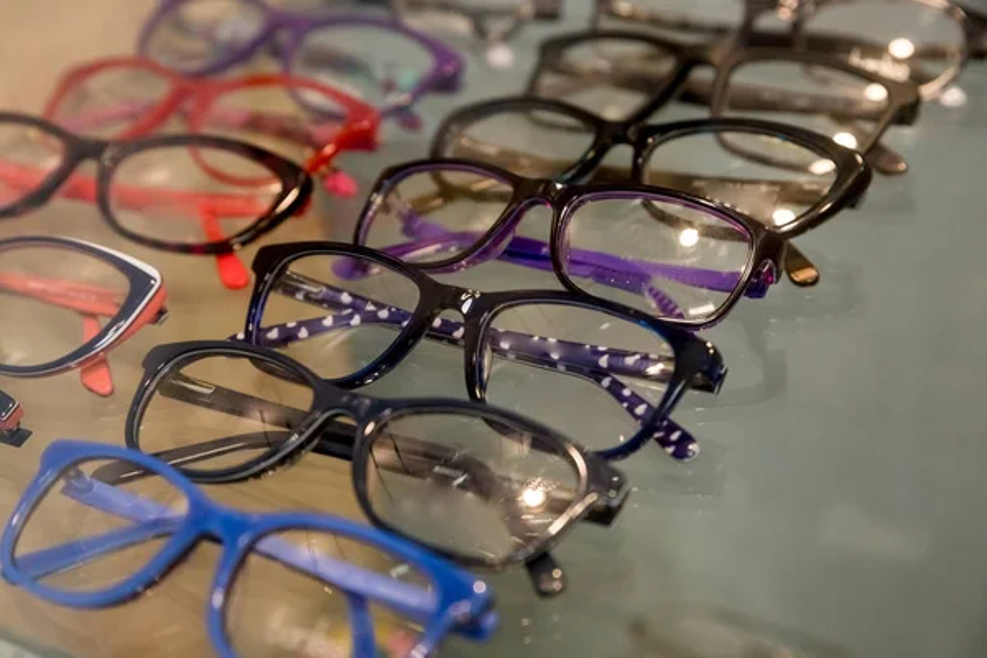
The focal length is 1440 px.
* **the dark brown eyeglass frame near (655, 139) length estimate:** 132 millimeters
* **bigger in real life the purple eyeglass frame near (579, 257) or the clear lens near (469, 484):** the purple eyeglass frame
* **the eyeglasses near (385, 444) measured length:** 125 millimeters
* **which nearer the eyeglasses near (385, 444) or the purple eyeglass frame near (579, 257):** the eyeglasses
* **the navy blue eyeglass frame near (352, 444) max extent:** 128 millimeters
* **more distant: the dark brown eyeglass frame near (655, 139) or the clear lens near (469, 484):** the dark brown eyeglass frame
